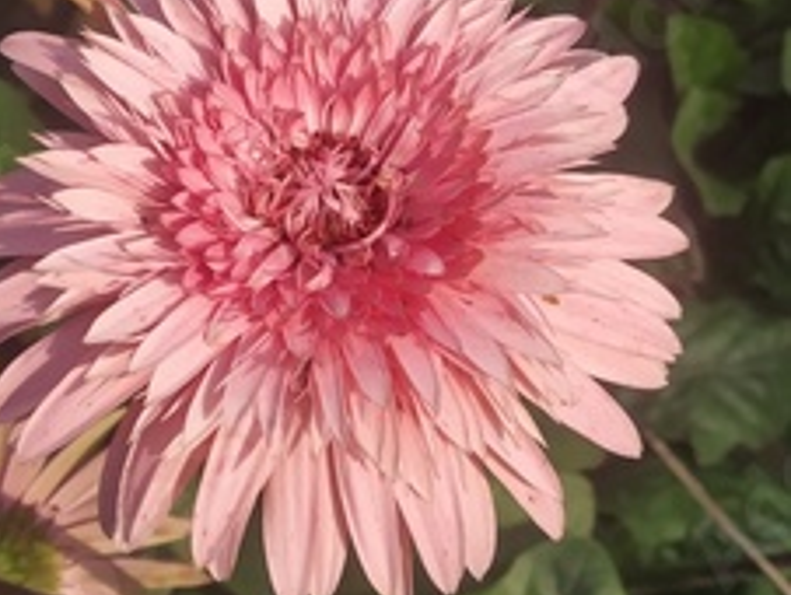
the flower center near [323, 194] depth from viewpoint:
38.3 centimeters
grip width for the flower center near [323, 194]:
2.0 centimeters
